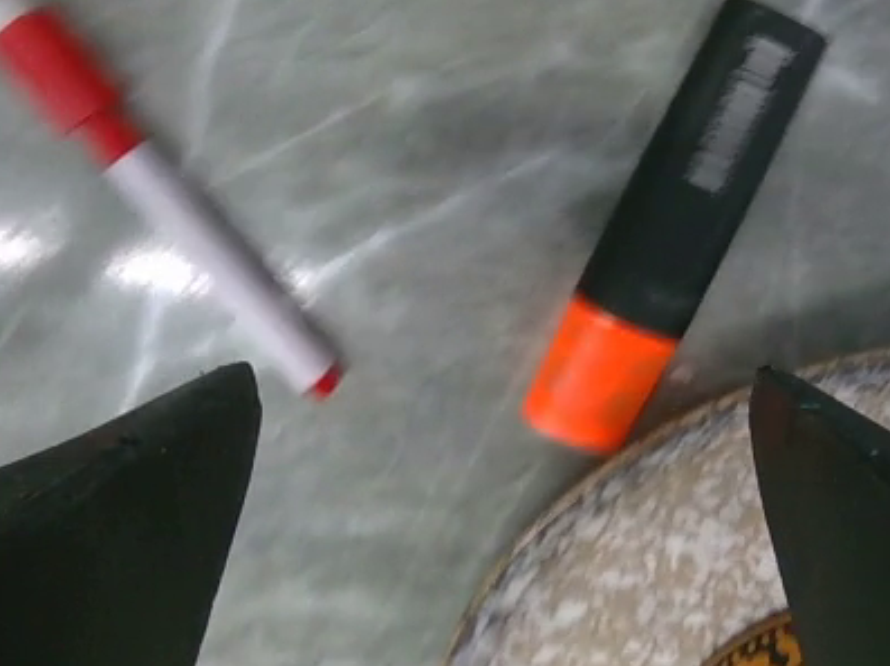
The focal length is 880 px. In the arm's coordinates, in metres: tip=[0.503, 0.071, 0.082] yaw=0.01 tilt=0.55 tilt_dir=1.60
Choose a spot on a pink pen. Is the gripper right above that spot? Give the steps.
Pink pen: at (28, 39)
Spot straight below the gripper: (514, 273)
Offset right in the image ≈ -0.099 m
Offset up in the image ≈ 0.055 m
Image right, in the arm's axes = (cos(yaw), sin(yaw)) = (cos(0.01), sin(0.01)) = (1.000, 0.010)
Image up, in the arm's axes = (-sin(yaw), cos(yaw)) = (-0.010, 1.000)
Move = offset right × image right + offset up × image up = -0.099 × (1.000, 0.010) + 0.055 × (-0.010, 1.000) = (-0.100, 0.054) m
Goal = tip + move = (0.503, 0.071) + (-0.100, 0.054) = (0.403, 0.125) m
Length of the move = √((-0.100)² + 0.054²) = 0.114 m
Lined up (within 0.02 m)? 0.114 ≥ 0.02, so no
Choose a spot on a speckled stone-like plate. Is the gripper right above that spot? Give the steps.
Speckled stone-like plate: at (581, 642)
Spot straight below the gripper: (514, 273)
Offset right in the image ≈ 0.017 m
Offset up in the image ≈ -0.102 m
Image right, in the arm's axes = (cos(yaw), sin(yaw)) = (cos(0.01), sin(0.01)) = (1.000, 0.010)
Image up, in the arm's axes = (-sin(yaw), cos(yaw)) = (-0.010, 1.000)
Move = offset right × image right + offset up × image up = 0.017 × (1.000, 0.010) + (-0.102) × (-0.010, 1.000) = (0.018, -0.102) m
Goal = tip + move = (0.503, 0.071) + (0.018, -0.102) = (0.521, -0.031) m
Length of the move = √(0.018² + (-0.102)²) = 0.104 m
Lined up (within 0.02 m)? 0.104 ≥ 0.02, so no
